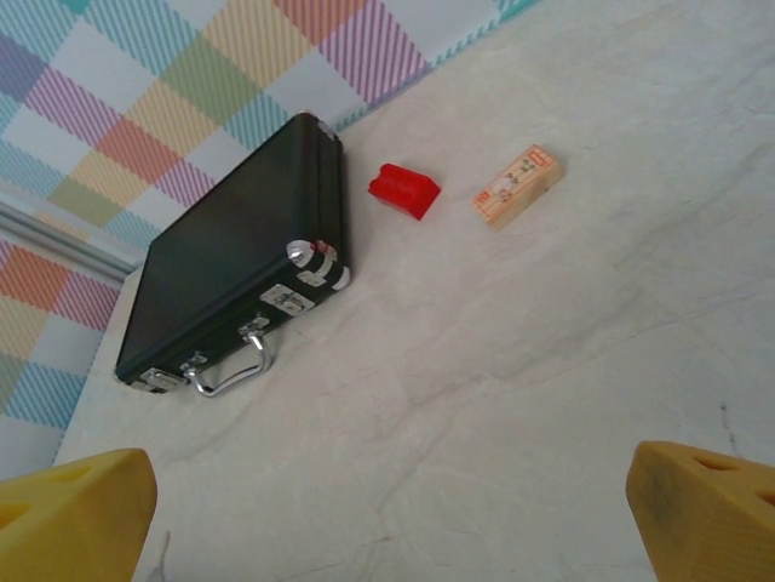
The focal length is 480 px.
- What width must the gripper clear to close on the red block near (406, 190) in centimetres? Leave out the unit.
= 3.3
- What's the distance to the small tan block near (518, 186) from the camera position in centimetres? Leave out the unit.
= 32.1
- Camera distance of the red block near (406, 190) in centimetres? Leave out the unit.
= 39.0
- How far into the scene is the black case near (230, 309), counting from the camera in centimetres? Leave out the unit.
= 41.9
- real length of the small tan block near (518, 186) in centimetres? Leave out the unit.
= 6.0
